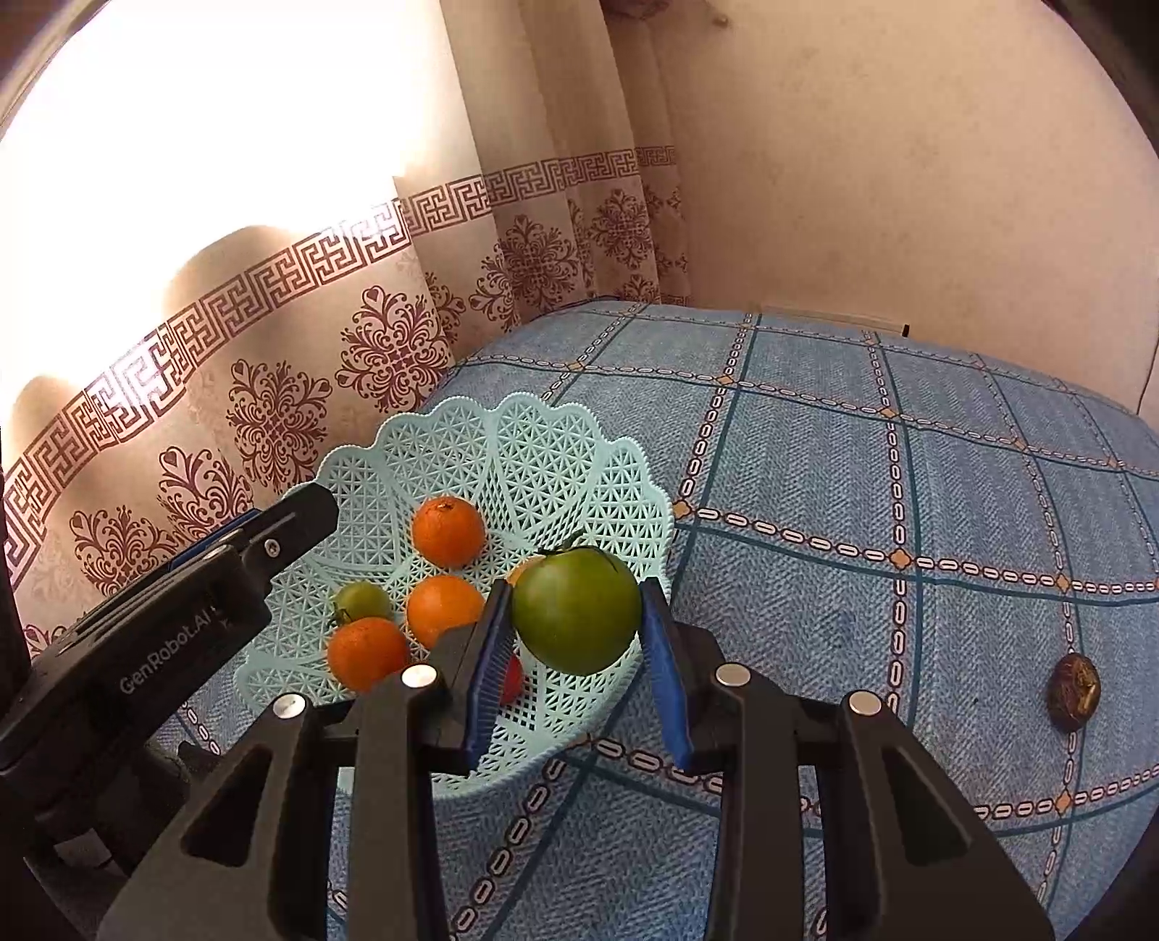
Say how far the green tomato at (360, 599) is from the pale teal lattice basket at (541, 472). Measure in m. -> Best guess: 0.12 metres.
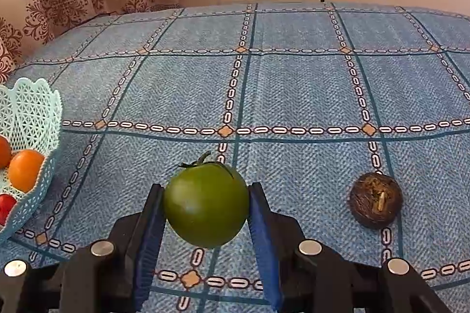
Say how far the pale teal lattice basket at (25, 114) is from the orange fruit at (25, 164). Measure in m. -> Best guess: 0.10 metres.
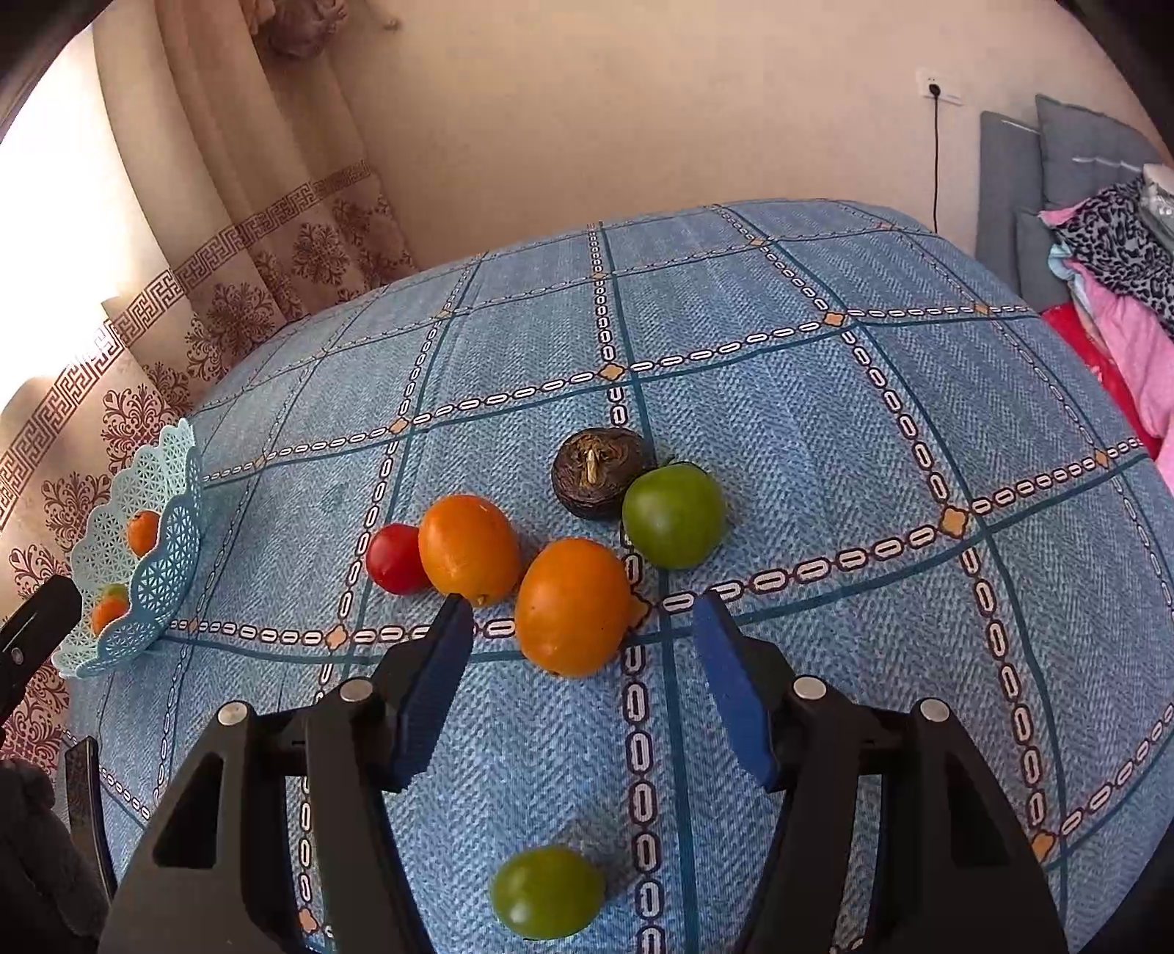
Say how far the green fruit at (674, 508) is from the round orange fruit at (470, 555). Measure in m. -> Best guess: 0.07 metres.
